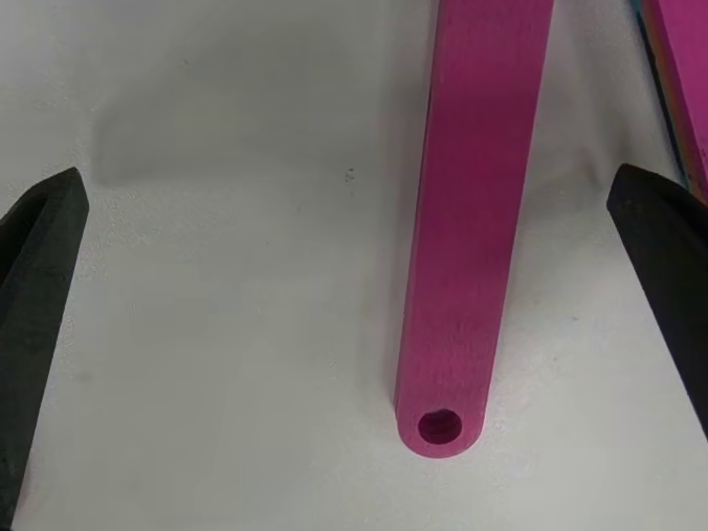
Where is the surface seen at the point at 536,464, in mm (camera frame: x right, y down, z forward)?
(41, 45, 159)

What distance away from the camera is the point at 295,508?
0.163 metres

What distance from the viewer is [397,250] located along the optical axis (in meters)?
0.134

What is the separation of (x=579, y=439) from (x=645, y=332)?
0.095ft

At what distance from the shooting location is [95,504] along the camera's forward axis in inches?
6.32

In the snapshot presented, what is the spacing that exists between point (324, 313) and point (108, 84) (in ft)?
0.202

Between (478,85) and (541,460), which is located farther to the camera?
(541,460)

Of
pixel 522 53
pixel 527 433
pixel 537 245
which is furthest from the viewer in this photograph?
pixel 527 433

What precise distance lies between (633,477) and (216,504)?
9.6 centimetres

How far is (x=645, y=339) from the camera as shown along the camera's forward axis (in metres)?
0.145

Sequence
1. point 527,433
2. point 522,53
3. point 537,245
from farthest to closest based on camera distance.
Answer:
point 527,433 → point 537,245 → point 522,53

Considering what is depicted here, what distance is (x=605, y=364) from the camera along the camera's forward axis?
148 mm

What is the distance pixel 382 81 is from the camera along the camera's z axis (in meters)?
0.120

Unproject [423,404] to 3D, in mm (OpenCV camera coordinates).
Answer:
(14, 29, 145)

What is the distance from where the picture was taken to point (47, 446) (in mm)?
153

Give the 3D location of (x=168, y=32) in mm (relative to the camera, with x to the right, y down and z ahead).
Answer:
(-33, -41, 114)

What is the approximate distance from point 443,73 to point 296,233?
4.1 cm

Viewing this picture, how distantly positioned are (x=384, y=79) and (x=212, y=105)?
3.2 cm

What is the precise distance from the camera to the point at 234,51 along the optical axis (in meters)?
0.116

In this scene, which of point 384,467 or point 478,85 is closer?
point 478,85

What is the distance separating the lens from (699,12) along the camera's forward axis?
11.0 cm

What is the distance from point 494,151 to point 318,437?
0.245 ft

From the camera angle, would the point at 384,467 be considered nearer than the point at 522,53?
No
